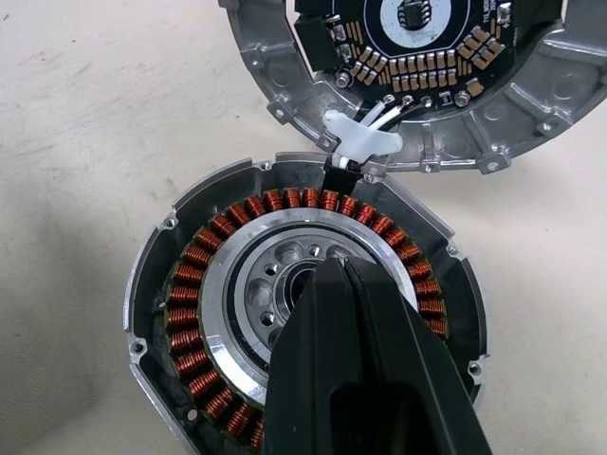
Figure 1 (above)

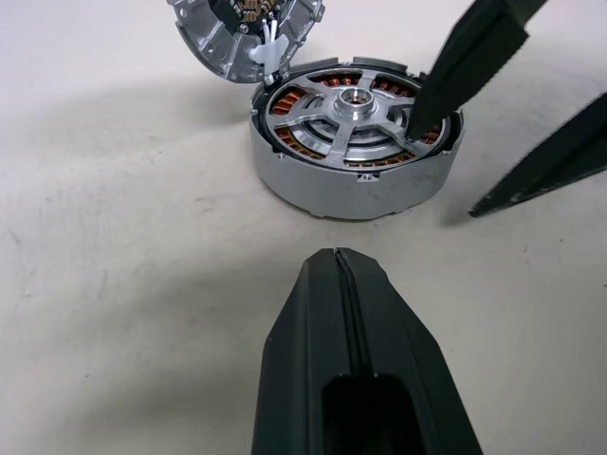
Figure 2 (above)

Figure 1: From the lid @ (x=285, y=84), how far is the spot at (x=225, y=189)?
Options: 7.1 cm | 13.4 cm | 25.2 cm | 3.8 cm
3.8 cm
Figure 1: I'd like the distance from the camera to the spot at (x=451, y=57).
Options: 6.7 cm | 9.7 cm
9.7 cm
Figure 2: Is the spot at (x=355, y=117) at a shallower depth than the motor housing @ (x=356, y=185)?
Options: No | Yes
No
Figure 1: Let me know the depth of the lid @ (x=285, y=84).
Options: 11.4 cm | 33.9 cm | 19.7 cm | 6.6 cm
11.4 cm
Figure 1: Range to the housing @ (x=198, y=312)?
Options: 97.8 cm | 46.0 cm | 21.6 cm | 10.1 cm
10.1 cm
